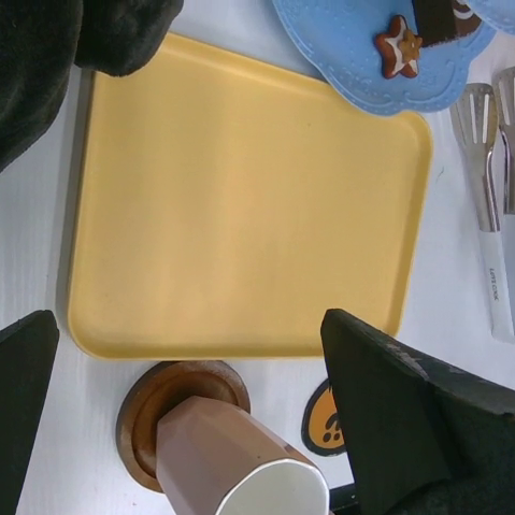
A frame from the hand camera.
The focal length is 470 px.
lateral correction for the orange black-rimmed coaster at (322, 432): right
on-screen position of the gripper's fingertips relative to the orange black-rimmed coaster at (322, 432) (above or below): above
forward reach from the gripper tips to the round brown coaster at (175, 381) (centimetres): 7
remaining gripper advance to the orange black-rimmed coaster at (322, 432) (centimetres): 7
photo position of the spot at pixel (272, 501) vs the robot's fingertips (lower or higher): lower
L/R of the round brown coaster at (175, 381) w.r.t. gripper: left
